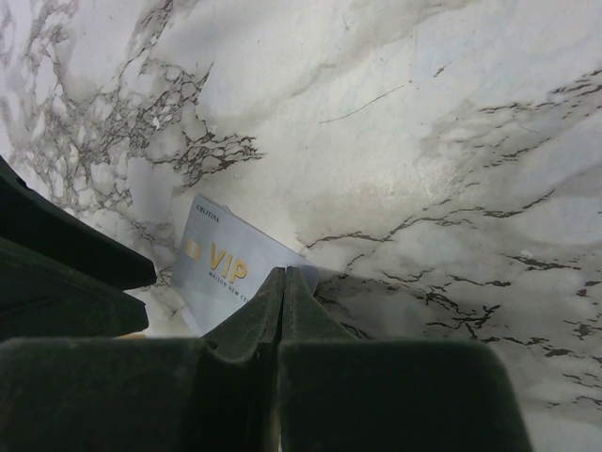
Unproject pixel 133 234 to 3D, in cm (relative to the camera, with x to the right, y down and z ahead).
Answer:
(-11.3, 0.5, 24.4)

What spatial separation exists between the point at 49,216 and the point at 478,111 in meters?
0.20

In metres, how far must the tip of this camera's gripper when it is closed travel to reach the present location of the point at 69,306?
0.09

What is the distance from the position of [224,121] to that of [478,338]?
0.465ft

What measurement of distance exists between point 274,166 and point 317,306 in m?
0.08

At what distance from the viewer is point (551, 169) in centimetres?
9.6

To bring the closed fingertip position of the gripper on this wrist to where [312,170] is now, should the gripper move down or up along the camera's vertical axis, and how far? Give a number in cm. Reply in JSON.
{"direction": "up", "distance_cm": 4.2}

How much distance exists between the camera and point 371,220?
13.1 cm

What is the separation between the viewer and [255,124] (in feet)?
0.54

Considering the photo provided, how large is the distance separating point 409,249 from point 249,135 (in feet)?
0.29

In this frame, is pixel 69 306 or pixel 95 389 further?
pixel 69 306

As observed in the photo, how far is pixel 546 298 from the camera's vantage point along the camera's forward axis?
0.325ft

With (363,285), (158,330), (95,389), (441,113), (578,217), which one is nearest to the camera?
(95,389)

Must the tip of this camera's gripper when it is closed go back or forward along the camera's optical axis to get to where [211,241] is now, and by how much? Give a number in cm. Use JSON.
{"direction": "forward", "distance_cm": 4.2}

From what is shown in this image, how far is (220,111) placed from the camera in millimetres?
180

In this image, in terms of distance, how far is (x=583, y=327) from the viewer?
0.309 ft

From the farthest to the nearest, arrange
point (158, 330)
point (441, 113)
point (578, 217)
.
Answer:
point (158, 330)
point (441, 113)
point (578, 217)

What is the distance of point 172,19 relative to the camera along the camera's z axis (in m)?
0.20

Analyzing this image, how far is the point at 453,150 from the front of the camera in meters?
0.11

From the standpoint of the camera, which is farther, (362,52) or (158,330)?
(158,330)

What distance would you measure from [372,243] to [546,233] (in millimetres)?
53

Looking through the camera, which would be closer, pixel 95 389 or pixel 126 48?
pixel 95 389

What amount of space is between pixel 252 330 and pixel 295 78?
0.349 feet

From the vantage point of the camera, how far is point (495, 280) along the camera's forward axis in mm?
107

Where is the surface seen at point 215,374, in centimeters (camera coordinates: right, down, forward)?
(-1.0, 1.6, 4.1)

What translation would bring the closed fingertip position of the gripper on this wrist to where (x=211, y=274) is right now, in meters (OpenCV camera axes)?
(-0.042, 0.005, 0.043)

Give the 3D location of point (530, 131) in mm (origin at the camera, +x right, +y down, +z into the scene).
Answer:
(62, -26, 99)
